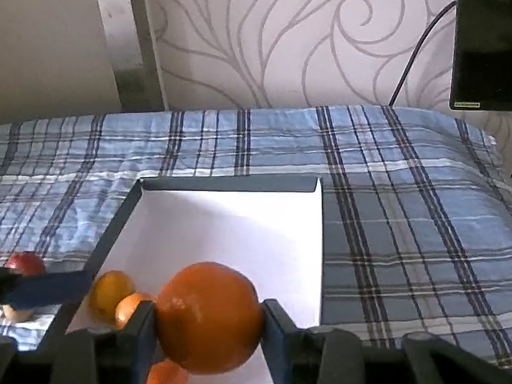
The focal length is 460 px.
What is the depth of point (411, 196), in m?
0.413
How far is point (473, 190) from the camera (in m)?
0.402
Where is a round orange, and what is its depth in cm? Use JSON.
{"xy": [206, 311], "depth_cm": 12.2}
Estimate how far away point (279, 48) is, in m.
0.663
